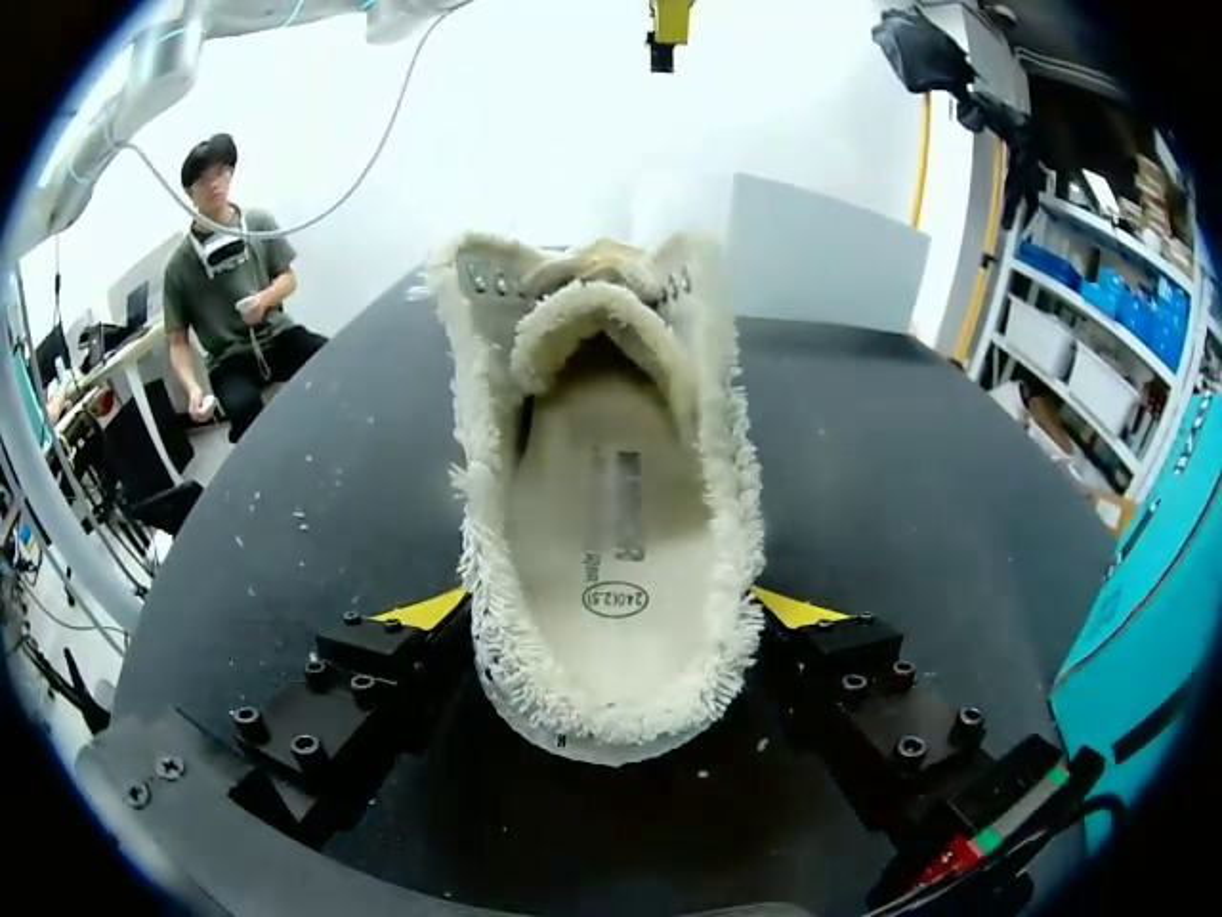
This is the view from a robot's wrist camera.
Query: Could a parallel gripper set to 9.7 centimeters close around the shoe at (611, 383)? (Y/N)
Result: Y
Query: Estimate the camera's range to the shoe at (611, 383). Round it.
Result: about 0.15 meters
